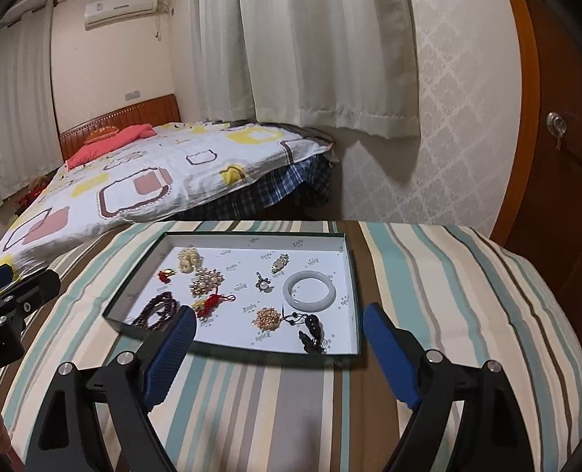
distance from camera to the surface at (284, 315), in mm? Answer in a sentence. The depth of the surface at (284, 315) is 290 mm.
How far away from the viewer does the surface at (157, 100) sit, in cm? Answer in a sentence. Measured from the camera, the surface at (157, 100) is 199.8 cm away.
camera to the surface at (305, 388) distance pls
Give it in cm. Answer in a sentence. In this image, the depth of the surface at (305, 388) is roughly 20.9 cm.
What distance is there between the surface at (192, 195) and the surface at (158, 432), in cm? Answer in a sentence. A string stretched from the surface at (192, 195) to the surface at (158, 432) would measure 65.3 cm.
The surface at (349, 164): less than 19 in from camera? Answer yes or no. No
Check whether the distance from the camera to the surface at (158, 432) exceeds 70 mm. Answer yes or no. Yes
